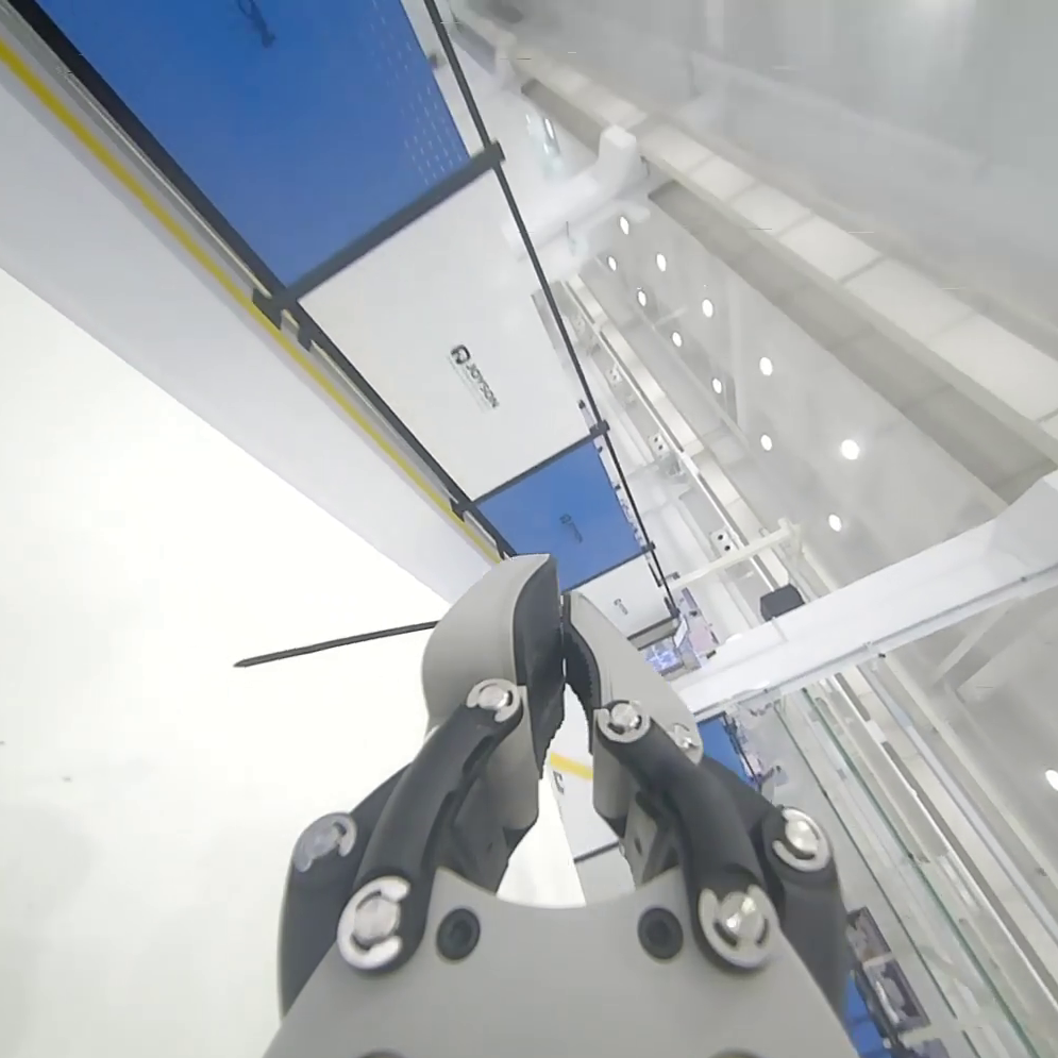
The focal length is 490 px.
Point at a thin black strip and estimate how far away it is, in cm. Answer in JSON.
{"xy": [489, 157], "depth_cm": 144.5}
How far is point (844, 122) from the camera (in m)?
2.811
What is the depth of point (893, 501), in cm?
367.8
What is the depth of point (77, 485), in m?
0.269
